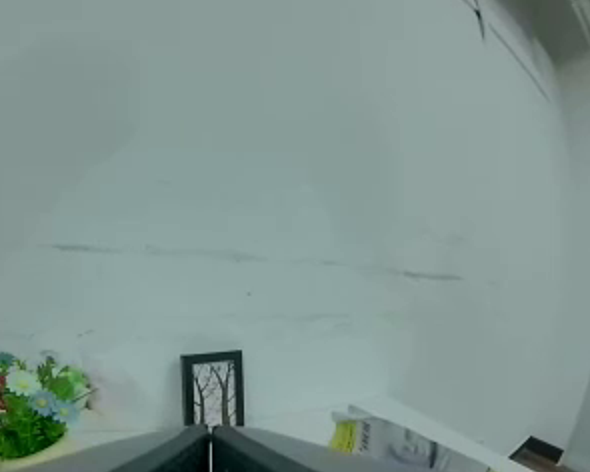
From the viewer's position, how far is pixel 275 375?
0.543 metres

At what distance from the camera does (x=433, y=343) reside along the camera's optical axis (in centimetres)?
81.9

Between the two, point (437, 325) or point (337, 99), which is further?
point (437, 325)

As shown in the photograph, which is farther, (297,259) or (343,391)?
(343,391)

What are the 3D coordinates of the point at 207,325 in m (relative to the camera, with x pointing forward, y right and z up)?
(0.474, -0.143, -0.149)

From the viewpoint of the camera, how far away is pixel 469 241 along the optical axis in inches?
36.17

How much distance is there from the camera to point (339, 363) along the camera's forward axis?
630 mm

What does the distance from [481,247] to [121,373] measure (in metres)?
1.063

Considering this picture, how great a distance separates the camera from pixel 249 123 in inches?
20.83

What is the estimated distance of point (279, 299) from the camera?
551 millimetres

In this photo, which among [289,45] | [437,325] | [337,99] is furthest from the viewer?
[437,325]

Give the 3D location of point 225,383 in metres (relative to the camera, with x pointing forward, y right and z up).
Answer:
(0.466, -0.111, -0.251)

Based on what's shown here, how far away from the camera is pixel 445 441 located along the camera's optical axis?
0.530 meters

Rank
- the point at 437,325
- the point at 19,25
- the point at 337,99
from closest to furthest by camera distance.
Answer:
the point at 19,25 < the point at 337,99 < the point at 437,325

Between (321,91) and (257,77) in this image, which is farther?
(321,91)

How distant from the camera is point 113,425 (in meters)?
0.374

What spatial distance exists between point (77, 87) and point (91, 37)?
0.317 ft

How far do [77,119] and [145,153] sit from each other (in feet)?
0.392

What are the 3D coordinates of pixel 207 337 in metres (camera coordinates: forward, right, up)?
(0.473, -0.143, -0.170)

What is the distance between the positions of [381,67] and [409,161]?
238 mm

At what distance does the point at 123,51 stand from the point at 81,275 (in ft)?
1.228

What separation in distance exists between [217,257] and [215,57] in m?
0.358

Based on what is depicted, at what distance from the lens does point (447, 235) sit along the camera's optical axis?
848mm
